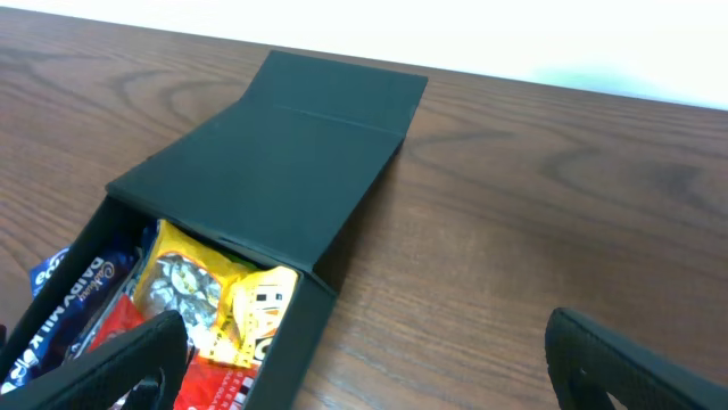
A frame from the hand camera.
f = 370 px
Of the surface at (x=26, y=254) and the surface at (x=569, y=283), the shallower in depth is the surface at (x=569, y=283).
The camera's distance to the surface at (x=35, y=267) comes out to thirty-six centimetres.
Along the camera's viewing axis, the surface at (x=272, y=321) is twenty-six centimetres out.
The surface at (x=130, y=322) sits twenty-six centimetres from the camera.
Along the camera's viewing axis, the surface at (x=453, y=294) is thirty centimetres out.
